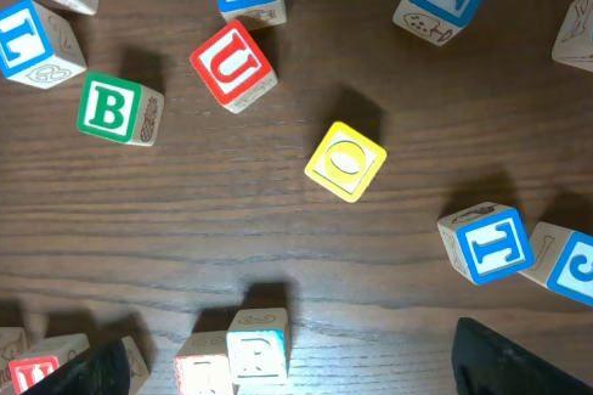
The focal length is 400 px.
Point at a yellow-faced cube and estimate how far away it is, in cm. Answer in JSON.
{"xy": [346, 162], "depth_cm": 18.8}
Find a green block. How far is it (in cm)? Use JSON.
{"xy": [111, 92], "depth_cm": 19.4}
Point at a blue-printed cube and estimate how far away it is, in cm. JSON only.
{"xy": [30, 37], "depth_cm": 19.3}
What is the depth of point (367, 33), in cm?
20.7
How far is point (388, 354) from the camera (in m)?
0.230
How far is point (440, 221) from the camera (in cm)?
21.2
